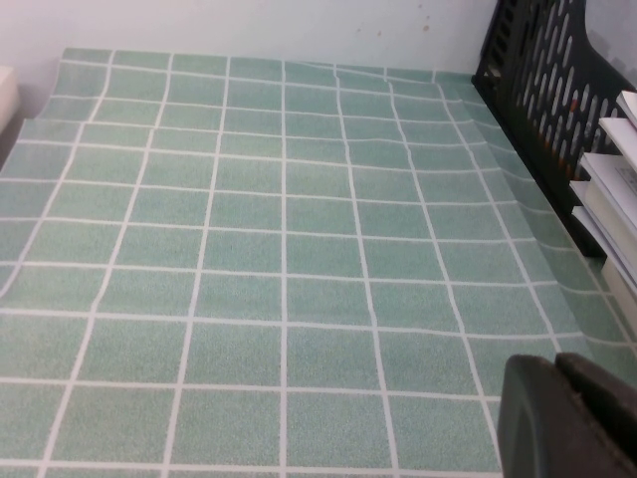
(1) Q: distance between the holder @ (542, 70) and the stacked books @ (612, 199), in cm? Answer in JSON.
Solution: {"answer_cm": 19.5}
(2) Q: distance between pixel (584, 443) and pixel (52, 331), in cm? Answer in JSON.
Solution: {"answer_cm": 28.2}
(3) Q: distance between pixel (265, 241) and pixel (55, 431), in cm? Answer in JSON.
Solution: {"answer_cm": 16.2}
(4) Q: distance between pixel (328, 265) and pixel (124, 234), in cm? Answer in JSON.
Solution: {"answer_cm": 12.5}
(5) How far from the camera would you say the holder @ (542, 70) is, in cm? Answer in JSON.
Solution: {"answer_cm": 46.9}
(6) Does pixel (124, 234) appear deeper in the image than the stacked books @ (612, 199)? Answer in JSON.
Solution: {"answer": true}
